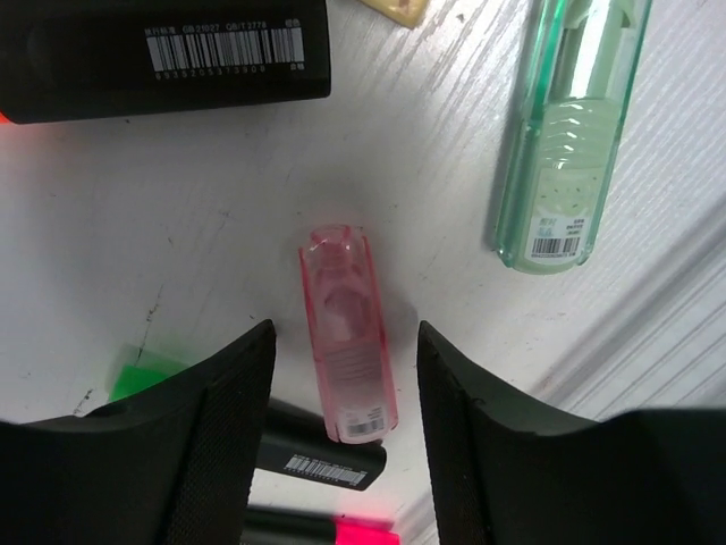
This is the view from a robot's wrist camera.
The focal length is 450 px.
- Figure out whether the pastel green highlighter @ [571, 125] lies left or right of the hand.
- right
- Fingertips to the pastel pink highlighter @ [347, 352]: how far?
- around 1.3 cm
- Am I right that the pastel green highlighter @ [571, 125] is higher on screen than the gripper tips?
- yes
